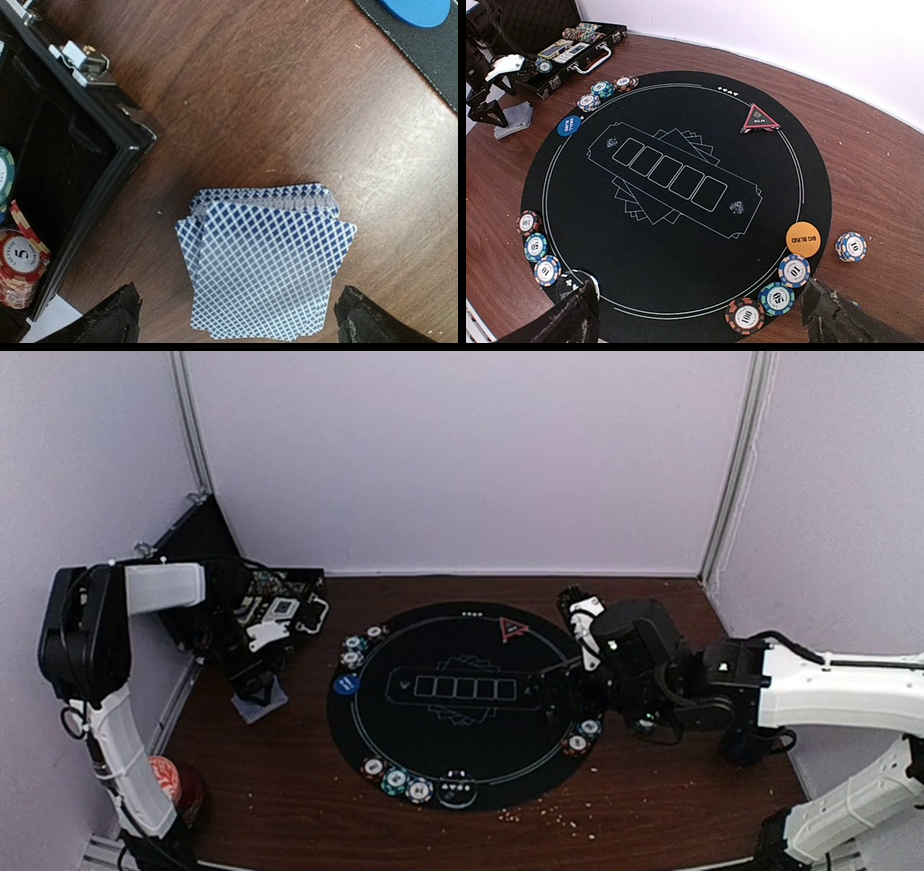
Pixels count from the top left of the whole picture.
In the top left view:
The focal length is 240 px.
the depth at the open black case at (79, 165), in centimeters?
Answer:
10.6
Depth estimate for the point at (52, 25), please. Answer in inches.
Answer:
3.2
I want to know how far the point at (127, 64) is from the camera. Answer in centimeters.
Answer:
9.4
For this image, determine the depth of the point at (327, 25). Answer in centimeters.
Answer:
8.2
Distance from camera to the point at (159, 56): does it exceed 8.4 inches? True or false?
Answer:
false
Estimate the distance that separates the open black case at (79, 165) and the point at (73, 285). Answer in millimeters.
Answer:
111
